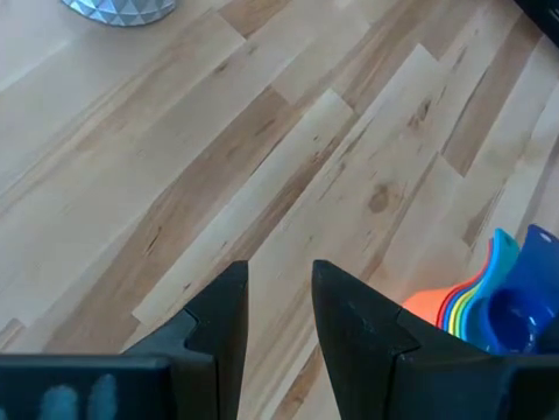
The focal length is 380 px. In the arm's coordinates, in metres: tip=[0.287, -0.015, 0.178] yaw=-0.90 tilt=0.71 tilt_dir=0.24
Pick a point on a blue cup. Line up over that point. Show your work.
Blue cup: pixel (515, 306)
Where the gripper would land: (178, 306)
Gap right in the picture ≈ 0.253 m
Gap up in the picture ≈ 0.000 m
Picture right, in the arm's axes = (cos(yaw), sin(yaw)) = (cos(-0.90), sin(-0.90)) = (0.622, -0.783)
Picture up, in the arm's axes = (-sin(yaw), cos(yaw)) = (0.783, 0.622)
Move = gap right · picture right + gap up · picture up = 0.253 · (0.622, -0.783) + 0.000 · (0.783, 0.622) = (0.157, -0.198) m
New position = tip + move = (0.287, -0.015) + (0.157, -0.198) = (0.444, -0.213) m
Distance to move = √(0.157² + (-0.198)²) = 0.253 m
Already lined up (within 0.02 m)? 0.253 ≥ 0.02, so no
